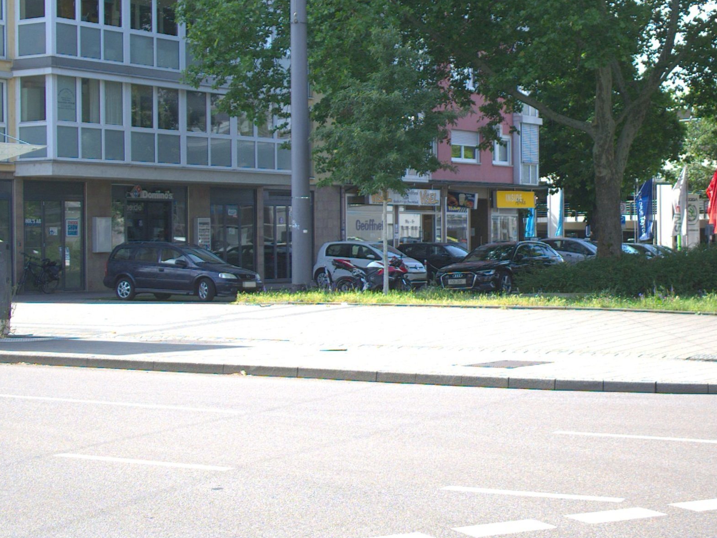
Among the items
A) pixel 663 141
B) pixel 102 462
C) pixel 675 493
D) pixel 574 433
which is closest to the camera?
pixel 675 493

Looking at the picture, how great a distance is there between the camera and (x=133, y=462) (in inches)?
412

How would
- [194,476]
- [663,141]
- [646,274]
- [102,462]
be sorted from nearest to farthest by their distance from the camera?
[194,476]
[102,462]
[646,274]
[663,141]

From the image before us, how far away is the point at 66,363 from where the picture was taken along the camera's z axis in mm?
20017

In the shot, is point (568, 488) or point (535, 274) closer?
point (568, 488)

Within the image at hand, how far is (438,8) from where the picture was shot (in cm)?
3998

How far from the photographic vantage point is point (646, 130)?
41979 millimetres

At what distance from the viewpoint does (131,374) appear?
18235 mm

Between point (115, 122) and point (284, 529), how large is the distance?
36.5m

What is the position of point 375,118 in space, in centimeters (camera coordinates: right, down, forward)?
(36, -315, 3306)

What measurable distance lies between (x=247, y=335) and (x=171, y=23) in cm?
2239

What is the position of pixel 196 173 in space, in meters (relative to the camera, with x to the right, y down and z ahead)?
(-4.78, -2.79, 46.36)

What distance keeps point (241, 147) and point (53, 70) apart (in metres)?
7.66

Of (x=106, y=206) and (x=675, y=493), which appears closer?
(x=675, y=493)

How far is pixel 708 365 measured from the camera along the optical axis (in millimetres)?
18551

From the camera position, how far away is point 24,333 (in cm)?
2503

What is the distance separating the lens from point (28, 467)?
1043 cm

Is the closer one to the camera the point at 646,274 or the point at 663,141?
the point at 646,274

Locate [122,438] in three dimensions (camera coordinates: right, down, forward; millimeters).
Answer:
(-1760, 1254, 11739)

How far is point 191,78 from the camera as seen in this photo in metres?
46.1

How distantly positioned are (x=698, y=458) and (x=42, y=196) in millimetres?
34688

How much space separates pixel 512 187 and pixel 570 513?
57.1 meters

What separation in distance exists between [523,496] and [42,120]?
35631 millimetres
